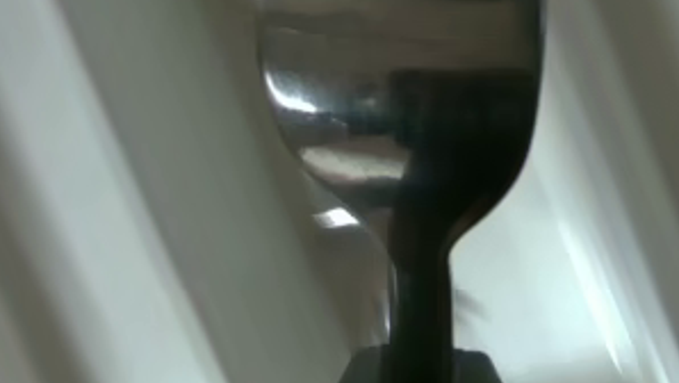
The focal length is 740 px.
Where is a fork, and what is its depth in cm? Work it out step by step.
Pixel: (402, 33)
Edge pixels: (265, 83), (538, 83)
Apparent size = 538 - 265 = 273 px
True size: about 2.7 cm
Depth = focal length * true size / apparent size = 740 * 2.7 / 273 = 7.3 cm
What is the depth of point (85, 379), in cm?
23.8
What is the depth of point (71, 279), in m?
0.233
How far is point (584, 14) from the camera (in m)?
0.193
